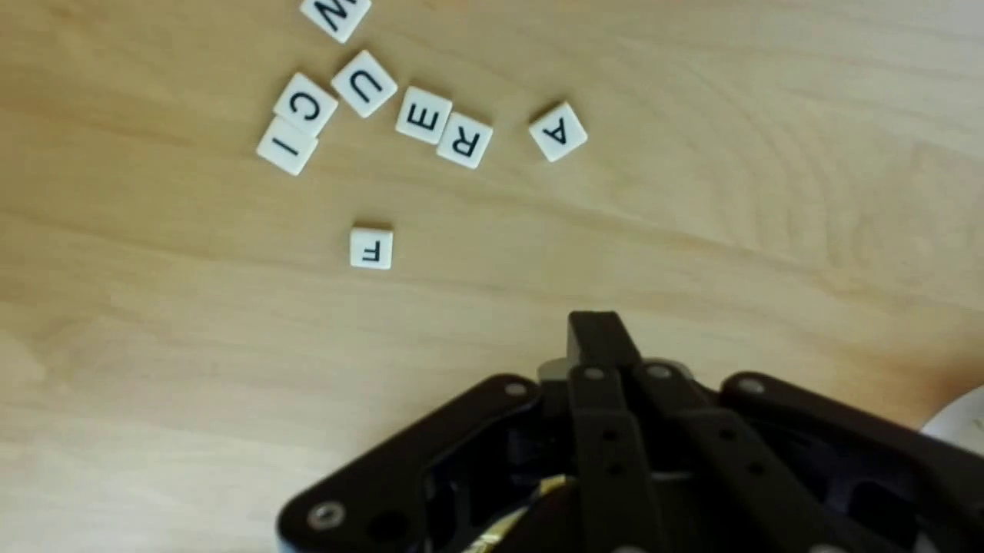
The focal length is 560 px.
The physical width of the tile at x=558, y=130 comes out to 0.020 metres.
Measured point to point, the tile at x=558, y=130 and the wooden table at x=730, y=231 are 0.100 metres apart.
